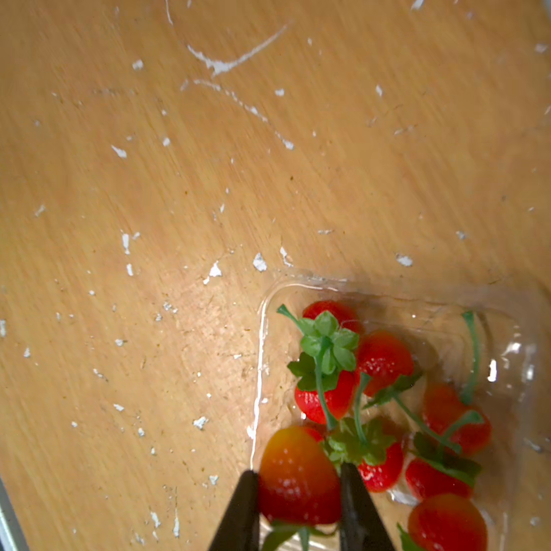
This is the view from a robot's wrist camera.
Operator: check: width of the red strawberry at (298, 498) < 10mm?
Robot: no
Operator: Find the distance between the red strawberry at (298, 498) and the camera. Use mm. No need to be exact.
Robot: 81
